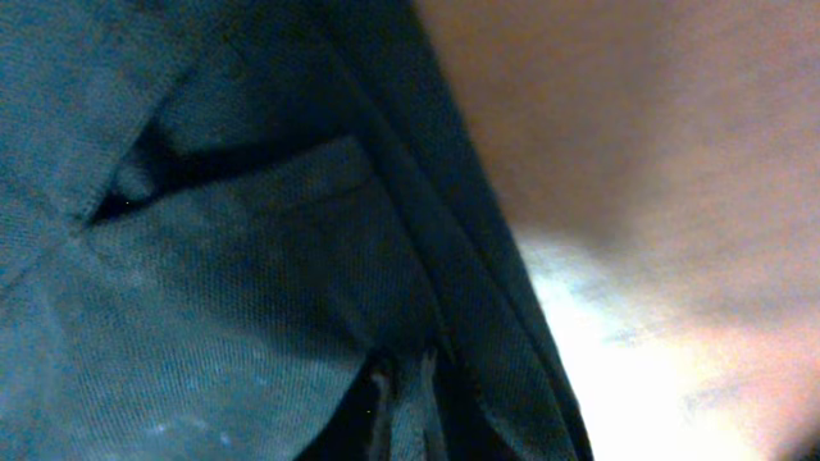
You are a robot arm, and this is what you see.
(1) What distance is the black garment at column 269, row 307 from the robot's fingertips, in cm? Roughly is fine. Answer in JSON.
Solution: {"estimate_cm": 3}
